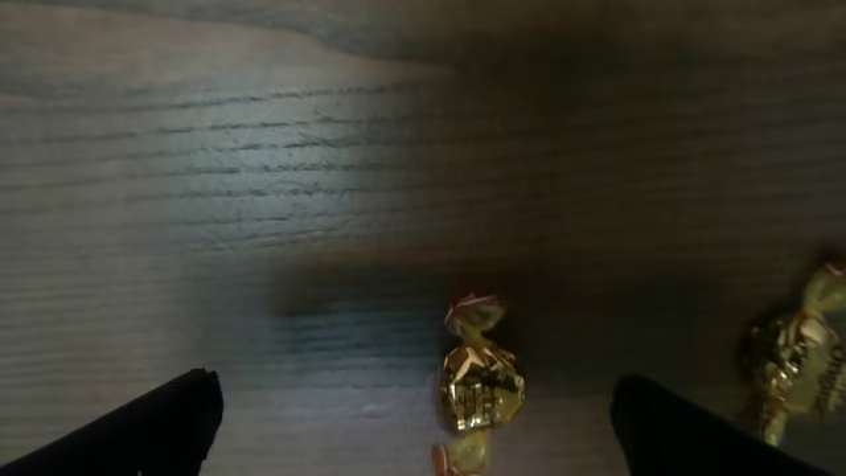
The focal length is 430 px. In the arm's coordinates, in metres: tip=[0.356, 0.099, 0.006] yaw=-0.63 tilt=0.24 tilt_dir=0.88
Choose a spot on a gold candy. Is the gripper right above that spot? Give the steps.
Gold candy: pixel (479, 377)
Going straight down, the gripper lands at: (421, 333)
Gap right in the image: about 0.015 m
Gap up in the image: about -0.005 m
Image right, in the arm's axes = (cos(yaw), sin(yaw)) = (cos(-0.63), sin(-0.63)) = (0.808, -0.589)
Image up, in the arm's axes = (-sin(yaw), cos(yaw)) = (0.589, 0.808)
Move = gap right * image right + gap up * image up = 0.015 * (0.808, -0.589) + (-0.005) * (0.589, 0.808) = (0.009, -0.013) m
Target = tip + move = (0.356, 0.099) + (0.009, -0.013) = (0.365, 0.086) m
Length of the move = sqrt(0.009^2 + (-0.013)^2) = 0.016 m
Lined up (within 0.02 m)? 0.016 < 0.02, so yes
